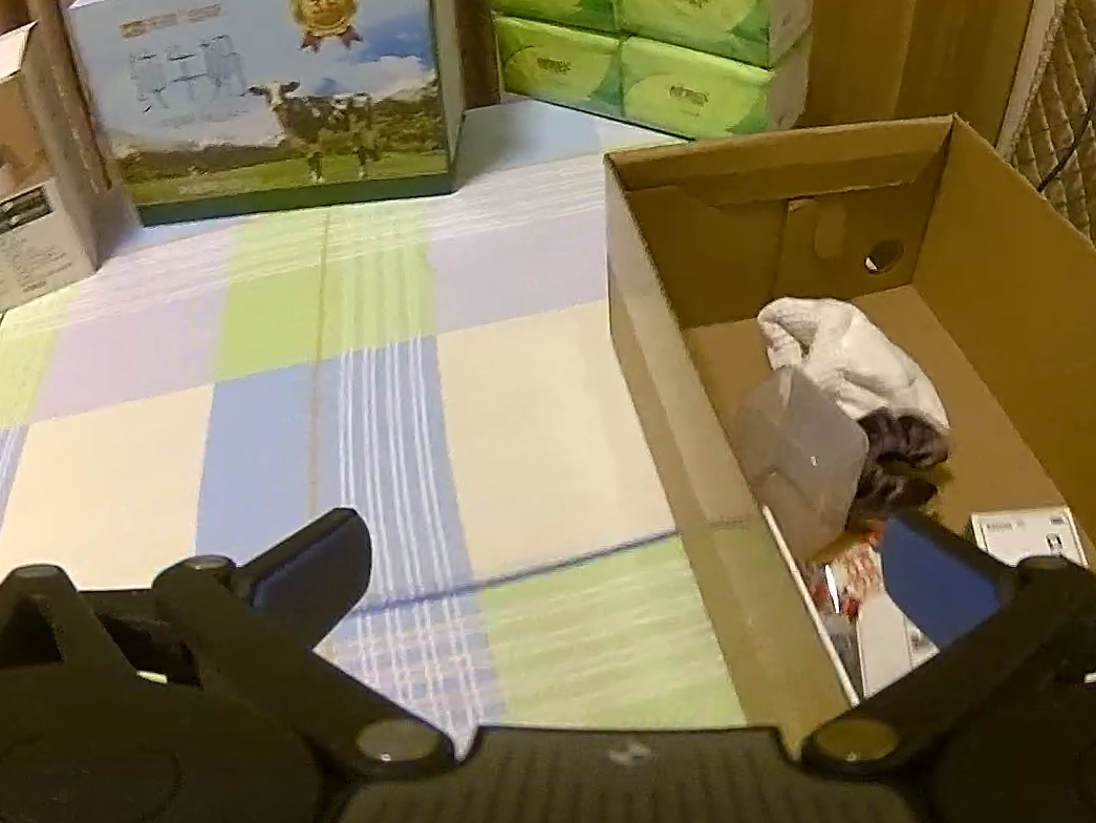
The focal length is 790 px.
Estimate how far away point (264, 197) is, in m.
0.552
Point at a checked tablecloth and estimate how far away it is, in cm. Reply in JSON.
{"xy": [232, 416], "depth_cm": 41.9}
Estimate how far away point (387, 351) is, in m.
0.461
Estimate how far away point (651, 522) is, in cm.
37.9
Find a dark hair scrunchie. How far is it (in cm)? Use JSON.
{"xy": [903, 463], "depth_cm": 37.7}
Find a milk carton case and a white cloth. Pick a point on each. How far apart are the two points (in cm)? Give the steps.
Milk carton case: pixel (274, 69), depth: about 48.5 cm
White cloth: pixel (861, 358), depth: about 38.9 cm
Gap across the image: about 41.3 cm
Depth gap = 48.5 - 38.9 = 9.6 cm
Straight-line distance = sqrt(gap across the image^2 + depth gap^2) = sqrt(41.3^2 + 9.6^2) = 42.4 cm
